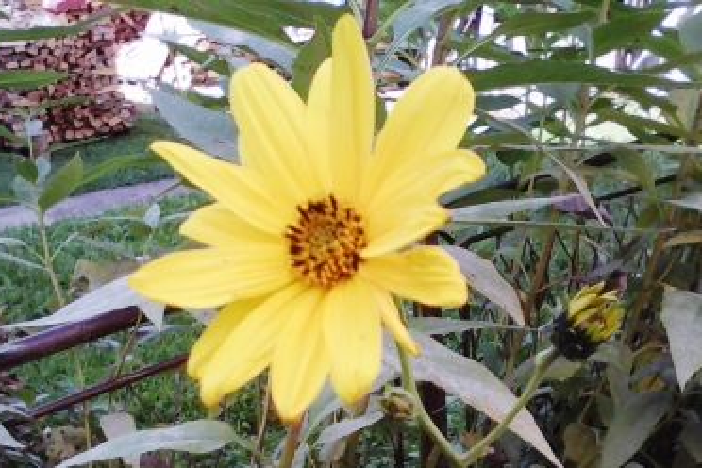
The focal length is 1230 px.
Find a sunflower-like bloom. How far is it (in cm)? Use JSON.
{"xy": [316, 229], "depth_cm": 29.3}
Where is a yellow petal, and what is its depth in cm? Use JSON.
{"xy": [350, 110], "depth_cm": 28.8}
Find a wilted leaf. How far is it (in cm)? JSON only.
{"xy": [470, 387], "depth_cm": 33.4}
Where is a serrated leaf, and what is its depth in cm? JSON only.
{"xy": [159, 442], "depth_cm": 33.9}
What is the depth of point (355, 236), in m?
0.294
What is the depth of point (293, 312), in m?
0.291
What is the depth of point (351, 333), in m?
0.275
